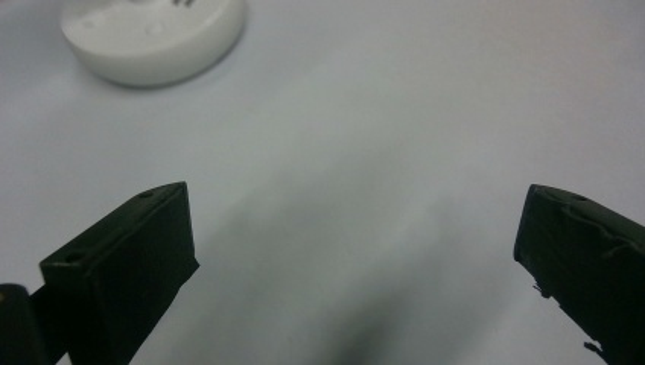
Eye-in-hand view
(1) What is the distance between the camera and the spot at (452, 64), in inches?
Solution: around 8.3 inches
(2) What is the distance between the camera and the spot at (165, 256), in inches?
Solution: around 2.9 inches
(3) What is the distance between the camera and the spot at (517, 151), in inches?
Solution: around 7.1 inches
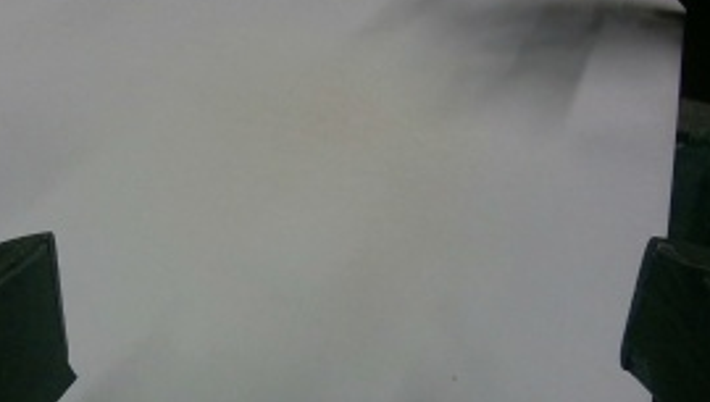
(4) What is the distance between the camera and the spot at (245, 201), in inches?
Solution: around 10.0 inches
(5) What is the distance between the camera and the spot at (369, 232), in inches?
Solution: around 9.7 inches
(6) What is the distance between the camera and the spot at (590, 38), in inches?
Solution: around 15.6 inches
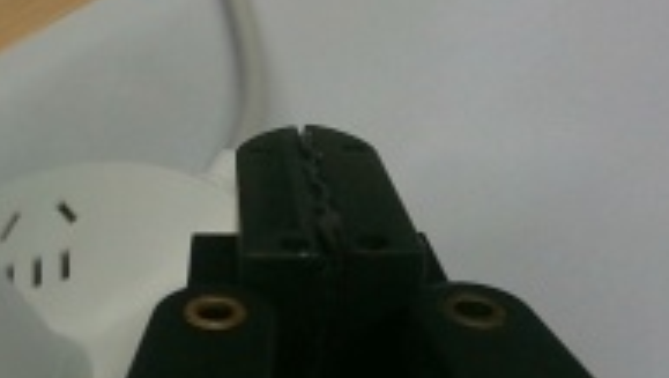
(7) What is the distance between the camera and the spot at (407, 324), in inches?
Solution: around 3.0 inches
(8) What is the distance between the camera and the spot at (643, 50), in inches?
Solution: around 8.5 inches
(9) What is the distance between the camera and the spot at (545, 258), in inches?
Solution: around 7.1 inches
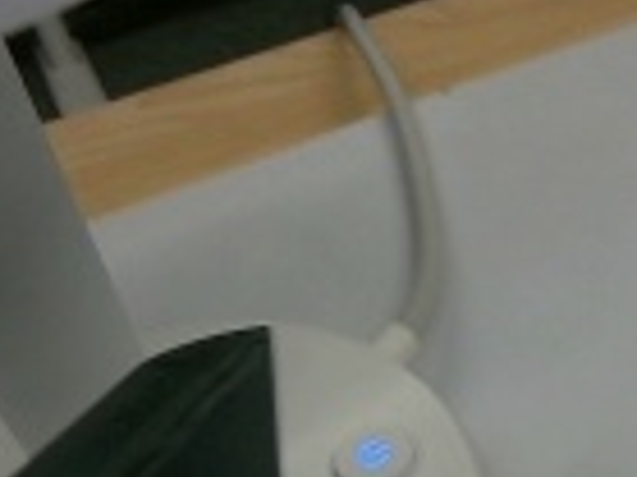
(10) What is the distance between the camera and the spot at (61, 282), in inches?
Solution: around 5.6 inches
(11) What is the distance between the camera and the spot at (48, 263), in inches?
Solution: around 5.5 inches
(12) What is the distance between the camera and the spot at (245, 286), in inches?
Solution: around 11.1 inches
